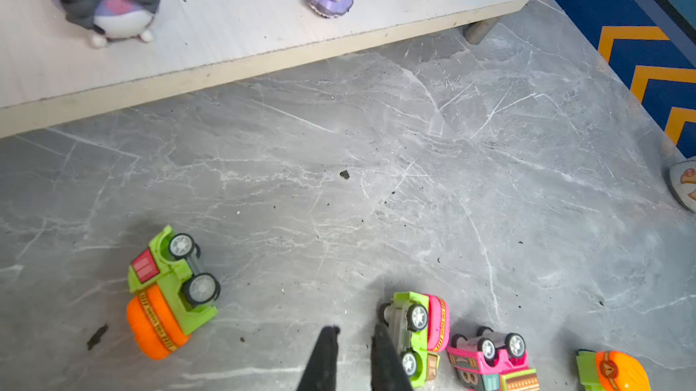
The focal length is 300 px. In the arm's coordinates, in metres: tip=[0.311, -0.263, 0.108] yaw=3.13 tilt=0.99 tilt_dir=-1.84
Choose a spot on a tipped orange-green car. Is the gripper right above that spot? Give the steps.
Tipped orange-green car: pixel (172, 293)
Where the gripper would land: (292, 343)
Error right in the image ≈ -0.062 m
Error up in the image ≈ 0.020 m
Image right, in the arm's axes = (cos(yaw), sin(yaw)) = (cos(3.13), sin(3.13)) = (-1.000, 0.012)
Image up, in the arm's axes = (-sin(yaw), cos(yaw)) = (-0.012, -1.000)
Move = error right × image right + error up × image up = -0.062 × (-1.000, 0.012) + 0.020 × (-0.012, -1.000) = (0.062, -0.021) m
New position = tip + move = (0.311, -0.263) + (0.062, -0.021) = (0.373, -0.284) m
Length of the move = √(0.062² + (-0.021)²) = 0.065 m
Lined up (within 0.02 m)? 0.065 ≥ 0.02, so no
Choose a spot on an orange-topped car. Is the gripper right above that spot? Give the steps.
Orange-topped car: pixel (614, 380)
Where the gripper would land: (292, 343)
Error right in the image ≈ 0.213 m
Error up in the image ≈ -0.024 m
Image right, in the arm's axes = (cos(yaw), sin(yaw)) = (cos(3.13), sin(3.13)) = (-1.000, 0.012)
Image up, in the arm's axes = (-sin(yaw), cos(yaw)) = (-0.012, -1.000)
Move = error right × image right + error up × image up = 0.213 × (-1.000, 0.012) + (-0.024) × (-0.012, -1.000) = (-0.213, 0.027) m
New position = tip + move = (0.311, -0.263) + (-0.213, 0.027) = (0.098, -0.236) m
Length of the move = √((-0.213)² + 0.027²) = 0.215 m
Lined up (within 0.02 m)? 0.215 ≥ 0.02, so no
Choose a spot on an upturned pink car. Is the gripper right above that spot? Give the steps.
Upturned pink car: pixel (492, 365)
Where the gripper would land: (292, 343)
Error right in the image ≈ 0.116 m
Error up in the image ≈ -0.013 m
Image right, in the arm's axes = (cos(yaw), sin(yaw)) = (cos(3.13), sin(3.13)) = (-1.000, 0.012)
Image up, in the arm's axes = (-sin(yaw), cos(yaw)) = (-0.012, -1.000)
Move = error right × image right + error up × image up = 0.116 × (-1.000, 0.012) + (-0.013) × (-0.012, -1.000) = (-0.116, 0.014) m
New position = tip + move = (0.311, -0.263) + (-0.116, 0.014) = (0.195, -0.249) m
Length of the move = √((-0.116)² + 0.014²) = 0.117 m
Lined up (within 0.02 m)? 0.117 ≥ 0.02, so no
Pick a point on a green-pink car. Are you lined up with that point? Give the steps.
Green-pink car: pixel (420, 335)
Where the gripper would land: (292, 343)
Error right in the image ≈ 0.068 m
Error up in the image ≈ 0.003 m
Image right, in the arm's axes = (cos(yaw), sin(yaw)) = (cos(3.13), sin(3.13)) = (-1.000, 0.012)
Image up, in the arm's axes = (-sin(yaw), cos(yaw)) = (-0.012, -1.000)
Move = error right × image right + error up × image up = 0.068 × (-1.000, 0.012) + 0.003 × (-0.012, -1.000) = (-0.068, -0.002) m
New position = tip + move = (0.311, -0.263) + (-0.068, -0.002) = (0.243, -0.265) m
Length of the move = √((-0.068)² + (-0.002)²) = 0.068 m
Lined up (within 0.02 m)? 0.068 ≥ 0.02, so no
